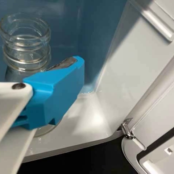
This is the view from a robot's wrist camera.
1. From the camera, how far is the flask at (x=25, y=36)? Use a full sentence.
In camera coordinates, the flask at (x=25, y=36) has a depth of 113 millimetres.
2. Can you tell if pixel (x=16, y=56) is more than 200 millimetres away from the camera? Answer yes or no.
no
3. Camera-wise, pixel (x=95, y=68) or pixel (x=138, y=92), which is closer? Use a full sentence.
The nearer to the camera, of pixel (x=95, y=68) and pixel (x=138, y=92), is pixel (x=138, y=92).
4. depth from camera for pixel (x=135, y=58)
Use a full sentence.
From where the picture was taken, pixel (x=135, y=58) is about 153 millimetres away.
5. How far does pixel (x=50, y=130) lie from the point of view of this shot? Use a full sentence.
Along the camera's viewing axis, pixel (x=50, y=130) is 207 millimetres out.
